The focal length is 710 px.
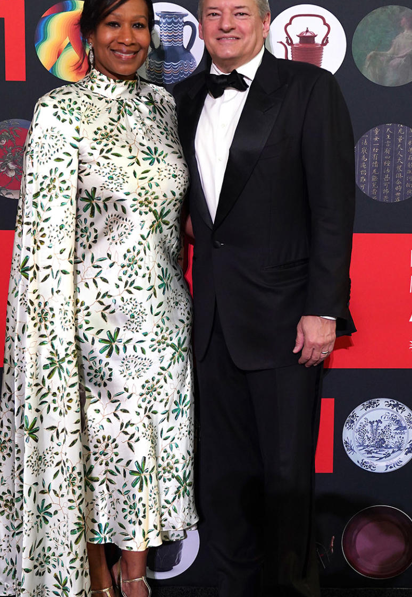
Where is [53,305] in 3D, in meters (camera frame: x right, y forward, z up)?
(-0.38, 1.80, -0.02)

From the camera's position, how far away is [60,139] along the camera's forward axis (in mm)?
1766

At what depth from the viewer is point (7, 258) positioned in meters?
2.17

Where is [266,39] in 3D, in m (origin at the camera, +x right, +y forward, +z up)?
(0.18, 2.08, 0.75)

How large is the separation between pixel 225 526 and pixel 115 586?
42cm

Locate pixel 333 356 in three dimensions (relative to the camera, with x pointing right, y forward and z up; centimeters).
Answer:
(40, 220, -18)

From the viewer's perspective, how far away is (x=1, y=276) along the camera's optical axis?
7.16 feet

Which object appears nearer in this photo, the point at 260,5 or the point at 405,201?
the point at 260,5

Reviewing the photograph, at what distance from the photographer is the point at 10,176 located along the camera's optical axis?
2129 millimetres

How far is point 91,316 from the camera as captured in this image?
6.12 ft

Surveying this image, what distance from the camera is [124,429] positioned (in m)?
1.91

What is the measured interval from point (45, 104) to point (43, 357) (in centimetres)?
63

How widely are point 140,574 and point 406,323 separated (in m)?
1.10

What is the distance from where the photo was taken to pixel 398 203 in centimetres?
214

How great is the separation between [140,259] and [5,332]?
1.95 ft

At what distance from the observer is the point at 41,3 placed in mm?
2062

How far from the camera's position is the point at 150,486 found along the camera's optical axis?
193cm

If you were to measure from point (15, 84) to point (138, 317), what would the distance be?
2.64ft

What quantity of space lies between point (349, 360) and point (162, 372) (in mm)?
624

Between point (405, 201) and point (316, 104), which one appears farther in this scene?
point (405, 201)
